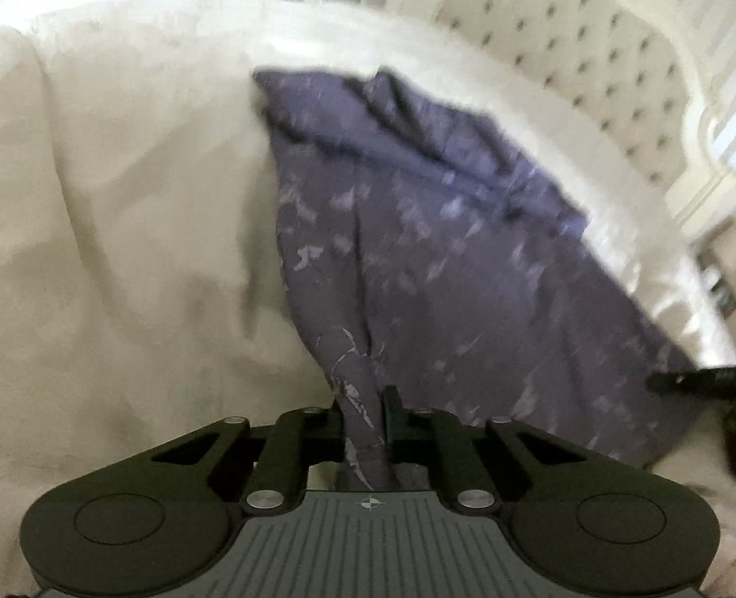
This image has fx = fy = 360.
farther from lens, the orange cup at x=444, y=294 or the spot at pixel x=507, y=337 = not visible
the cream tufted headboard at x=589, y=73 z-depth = 1047 mm
